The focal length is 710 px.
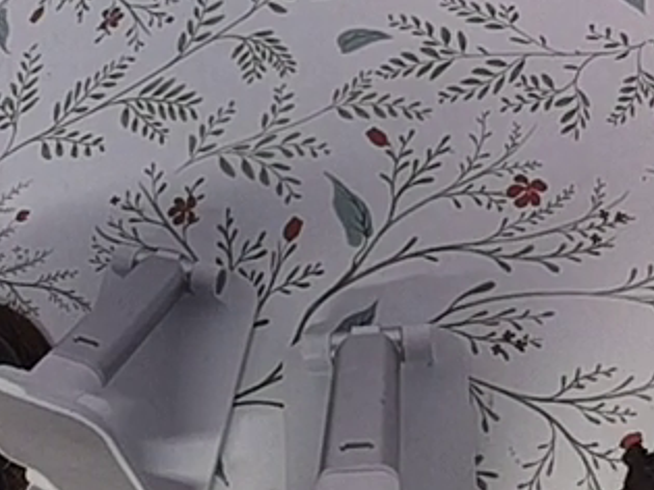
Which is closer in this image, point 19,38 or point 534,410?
point 534,410

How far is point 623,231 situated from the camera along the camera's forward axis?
0.26 m

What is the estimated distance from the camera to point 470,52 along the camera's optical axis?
28.7 cm

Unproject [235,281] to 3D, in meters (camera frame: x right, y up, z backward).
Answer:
(-0.034, -0.014, -0.267)

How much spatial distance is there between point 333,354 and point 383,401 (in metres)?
0.06

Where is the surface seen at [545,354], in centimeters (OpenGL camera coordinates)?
(7.9, -4.1, -24.8)

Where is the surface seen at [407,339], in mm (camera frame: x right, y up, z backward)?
(27, -32, -234)

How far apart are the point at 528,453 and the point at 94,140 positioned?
8.84 inches

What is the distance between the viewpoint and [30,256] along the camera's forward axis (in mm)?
296

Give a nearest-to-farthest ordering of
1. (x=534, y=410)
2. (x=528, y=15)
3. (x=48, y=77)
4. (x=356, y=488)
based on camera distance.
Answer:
(x=356, y=488), (x=534, y=410), (x=528, y=15), (x=48, y=77)

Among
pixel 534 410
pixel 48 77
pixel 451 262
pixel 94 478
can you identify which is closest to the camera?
pixel 94 478

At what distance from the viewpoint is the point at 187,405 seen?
25.5 cm

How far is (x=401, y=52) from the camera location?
0.961ft

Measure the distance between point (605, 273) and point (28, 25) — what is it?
0.986 feet

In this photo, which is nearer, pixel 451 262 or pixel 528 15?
pixel 451 262

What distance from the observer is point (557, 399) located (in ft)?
0.80

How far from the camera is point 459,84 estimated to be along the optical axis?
0.28m

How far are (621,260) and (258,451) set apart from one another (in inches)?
6.00

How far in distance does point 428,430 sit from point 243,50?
0.18m

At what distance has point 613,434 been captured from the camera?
23.5 cm

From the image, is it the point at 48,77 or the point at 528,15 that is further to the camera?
the point at 48,77

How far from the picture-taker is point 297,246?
276 millimetres

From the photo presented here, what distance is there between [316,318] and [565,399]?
9.7cm
